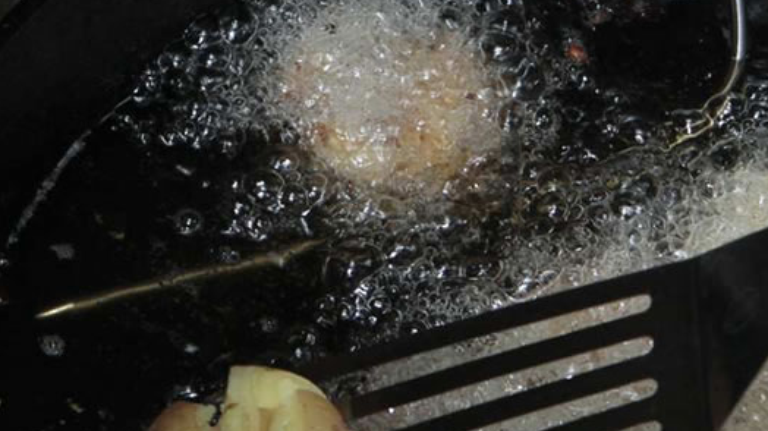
<question>In this picture, how far from the camera is the smashed potato at 392,106? (Unit: m)</question>
<answer>0.555 m</answer>
<question>In this picture, how far from the camera is the spot at 449,18? (Unit: m)</question>
<answer>0.567 m</answer>
<question>In this picture, how far from the camera is the spot at 117,219? (Unit: m)</question>
<answer>0.549 m</answer>
<question>In this picture, how far from the camera is the spot at 633,179? (Unit: m)</question>
<answer>0.554 m</answer>
